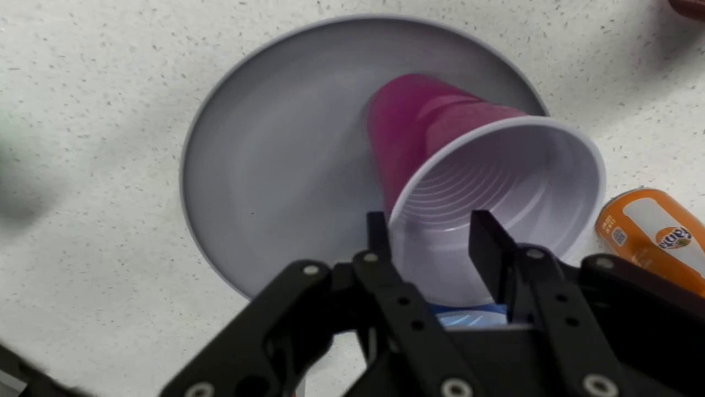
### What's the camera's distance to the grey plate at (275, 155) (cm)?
Approximately 27.6 cm

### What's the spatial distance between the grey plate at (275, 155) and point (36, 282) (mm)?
Approximately 245 mm

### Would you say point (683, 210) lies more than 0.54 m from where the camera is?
No

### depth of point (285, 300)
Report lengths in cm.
Approximately 10.4 cm

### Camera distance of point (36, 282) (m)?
Approximately 0.339 m

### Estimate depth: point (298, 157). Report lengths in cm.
Approximately 27.8 cm

